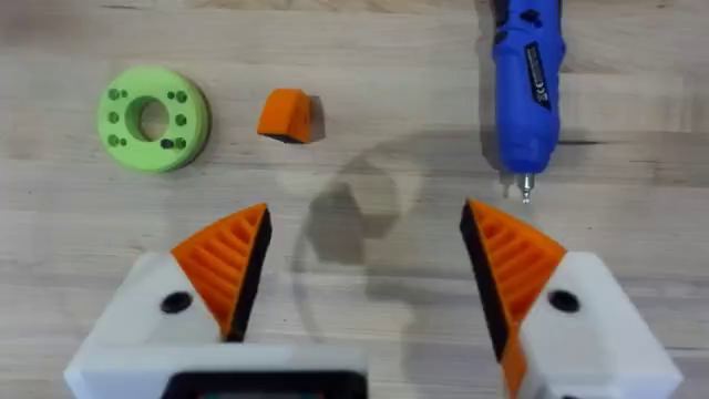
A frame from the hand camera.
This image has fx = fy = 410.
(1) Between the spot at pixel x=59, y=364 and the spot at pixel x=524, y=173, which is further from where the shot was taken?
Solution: the spot at pixel x=59, y=364
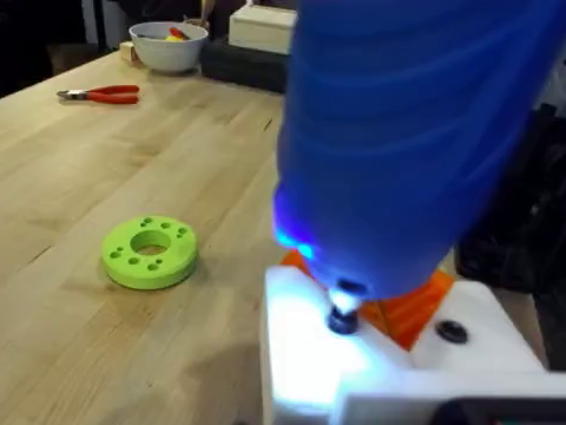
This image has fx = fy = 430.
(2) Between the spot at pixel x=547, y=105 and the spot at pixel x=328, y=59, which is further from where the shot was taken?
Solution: the spot at pixel x=547, y=105
